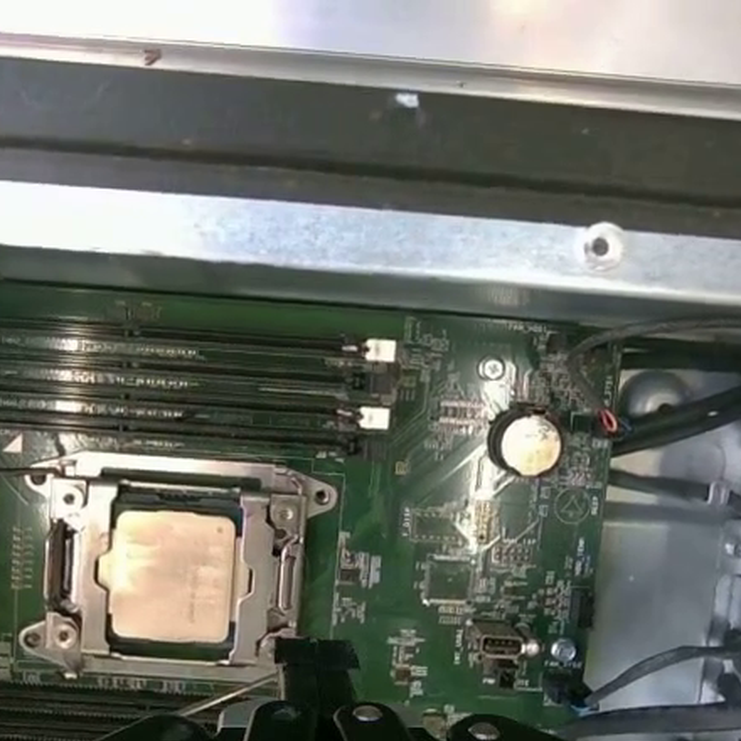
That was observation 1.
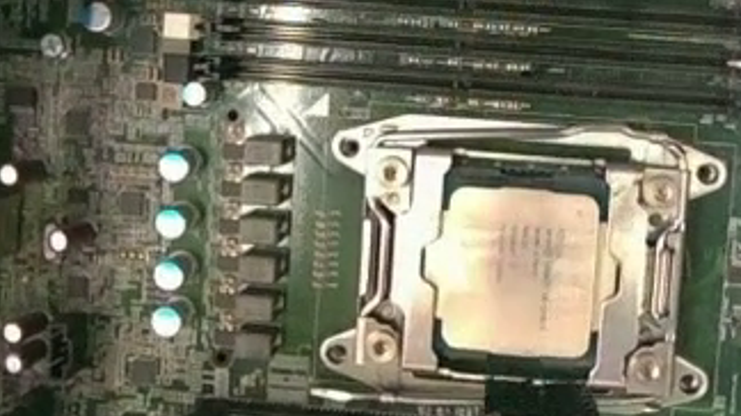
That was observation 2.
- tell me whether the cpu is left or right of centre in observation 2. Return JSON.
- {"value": "right"}
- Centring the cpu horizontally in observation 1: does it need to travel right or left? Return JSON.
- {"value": "right"}
